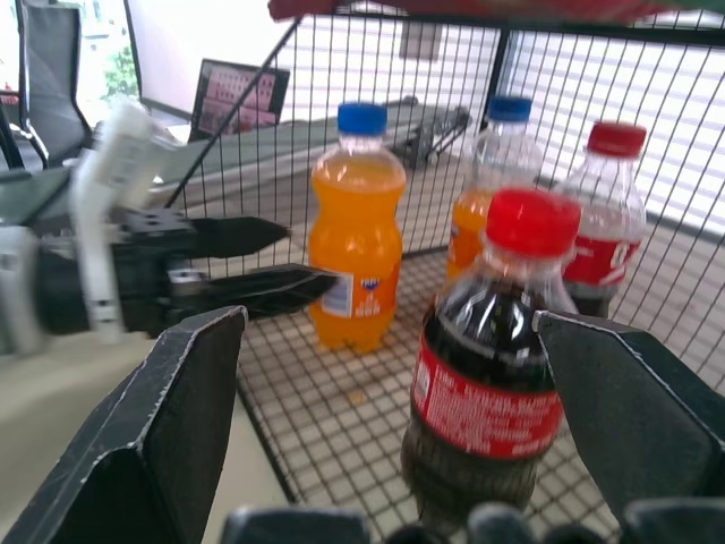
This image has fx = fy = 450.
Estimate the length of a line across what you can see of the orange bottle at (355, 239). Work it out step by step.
True size ≈ 15.8 cm
Edges: (352, 347), (361, 103)
Size in the image = √((361 − 352)² + (347 − 103)²) = 244 px
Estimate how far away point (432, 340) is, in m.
0.181
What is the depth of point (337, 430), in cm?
25.8
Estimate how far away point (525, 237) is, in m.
0.154
